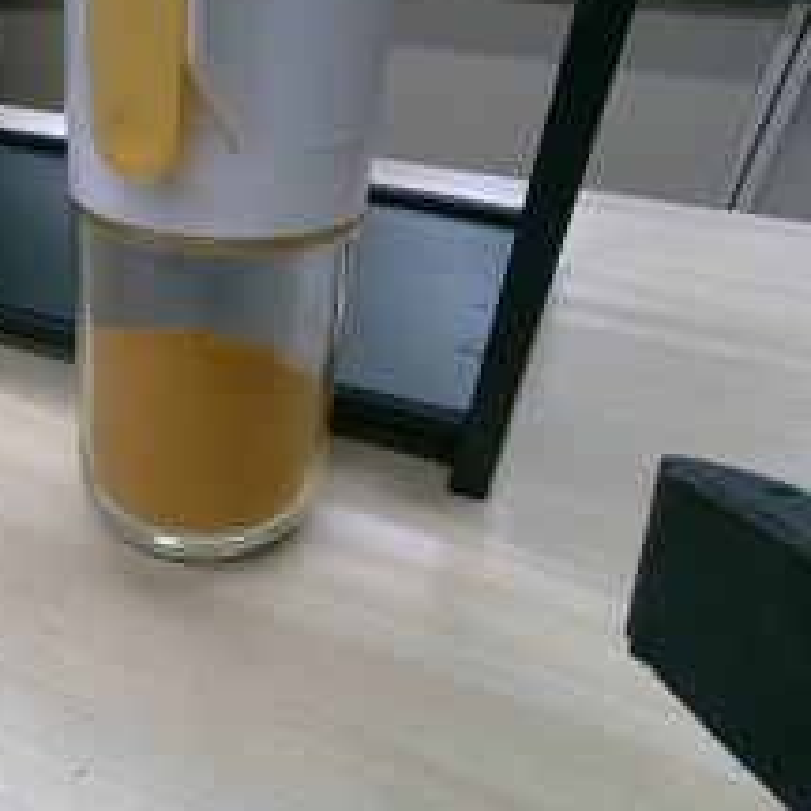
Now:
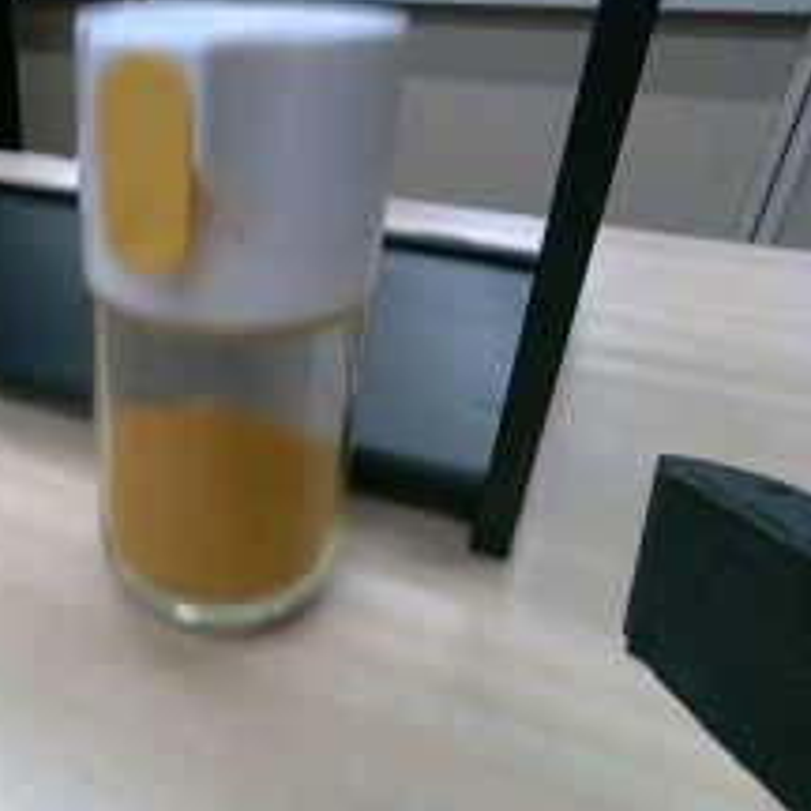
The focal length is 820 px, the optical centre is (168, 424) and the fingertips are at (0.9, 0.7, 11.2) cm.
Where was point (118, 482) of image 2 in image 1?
[98, 403]
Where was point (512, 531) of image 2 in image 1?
[491, 473]
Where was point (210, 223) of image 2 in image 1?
[200, 126]
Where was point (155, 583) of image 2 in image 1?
[134, 513]
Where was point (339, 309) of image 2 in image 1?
[329, 226]
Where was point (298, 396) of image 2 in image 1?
[284, 317]
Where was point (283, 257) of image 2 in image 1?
[274, 166]
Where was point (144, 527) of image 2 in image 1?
[123, 454]
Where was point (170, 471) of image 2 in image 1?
[154, 395]
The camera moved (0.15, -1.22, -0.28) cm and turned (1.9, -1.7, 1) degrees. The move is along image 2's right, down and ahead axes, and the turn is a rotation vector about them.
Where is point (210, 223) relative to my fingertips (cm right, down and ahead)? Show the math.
Match in image 1: (200, 126)
Lens distortion: small
With the camera's turn undone = (200, 126) rotated by (-1.9, 1.7, -1) degrees = (219, 155)
Shift in y = 155 - 223 = -68 px
Pixels from centre = 155 - 424 = -269 px
Depth = (focal length × move down - pixels from centre × move ahead) / shift = (820 × (-1.22) - (-269) × (-0.28)) / (-68) = (-1000.4 - 75.32) / (-68) = -1075.72 / (-68) = 15.8 cm
Right of the camera = (x - centre x) × depth / focal length = (210 - 168) × 15.8 / 820 = 0.8 cm
Down from the camera = (y - centre y) × depth / focal length = (223 - 424) × 15.8 / 820 = -3.9 cm
Offset = (right, down, depth) - fingertips = (0.8, -3.9, 15.8) - (0.9, 0.7, 11.2) = (-0.1, -4.6, 4.6) cm
Between the fingers? no
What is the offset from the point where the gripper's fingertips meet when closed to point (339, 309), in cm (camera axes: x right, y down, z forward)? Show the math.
Match in image 1: (329, 226)
Lens distortion: small
With the camera's turn undone = (329, 226) rotated by (-1.9, 1.7, -1) degrees = (350, 250)
Shift in y = 250 - 309 = -59 px
Pixels from centre = 250 - 424 = -174 px
Depth = (focal length × move down - pixels from centre × move ahead) / shift = (820 × (-1.22) - (-174) × (-0.28)) / (-59) = (-1000.4 - 48.72) / (-59) = -1049.12 / (-59) = 17.8 cm
Right of the camera = (x - centre x) × depth / focal length = (339 - 168) × 17.8 / 820 = 3.7 cm
Down from the camera = (y - centre y) × depth / focal length = (309 - 424) × 17.8 / 820 = -2.5 cm
Offset = (right, down, depth) - fingertips = (3.7, -2.5, 17.8) - (0.9, 0.7, 11.2) = (2.8, -3.2, 6.6) cm
Between the fingers? no
